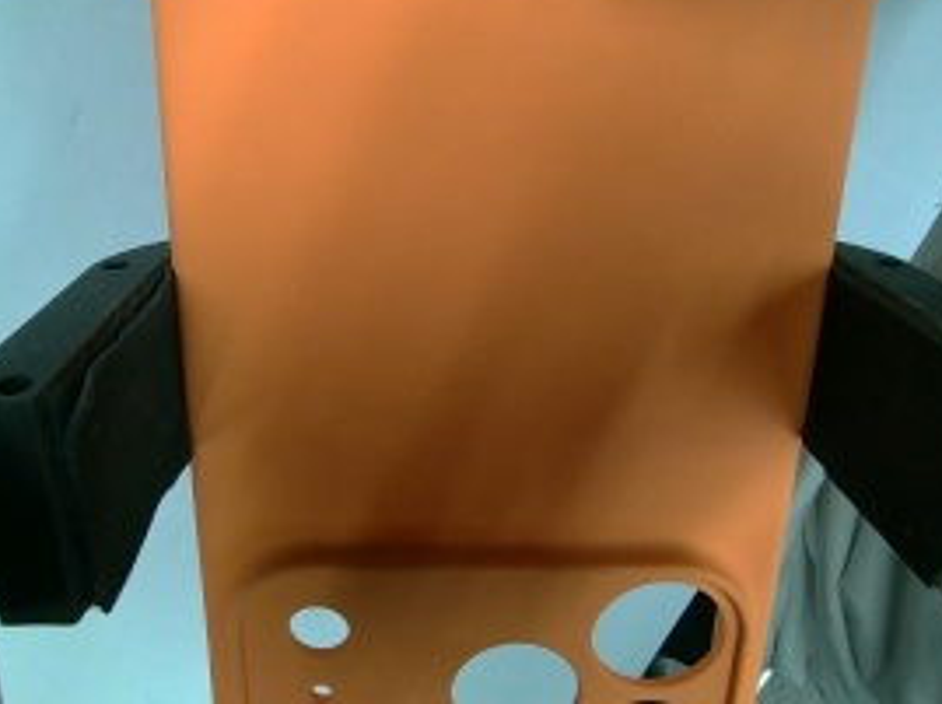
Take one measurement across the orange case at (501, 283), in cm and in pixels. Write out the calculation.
Actual size ≈ 6.8 cm
Opposite edges: (180, 283), (821, 283)
Apparent size = 821 − 180 = 641 px
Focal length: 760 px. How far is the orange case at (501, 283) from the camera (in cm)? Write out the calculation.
Depth = focal length × actual size / apparent size = 760 × 6.8 / 641 = 8.1 cm
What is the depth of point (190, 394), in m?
0.083
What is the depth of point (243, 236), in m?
0.078
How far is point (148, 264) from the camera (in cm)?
8.3
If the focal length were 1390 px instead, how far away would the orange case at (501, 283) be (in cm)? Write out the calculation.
Depth = focal length × actual size / apparent size = 1390 × 6.8 / 641 = 14.7 cm
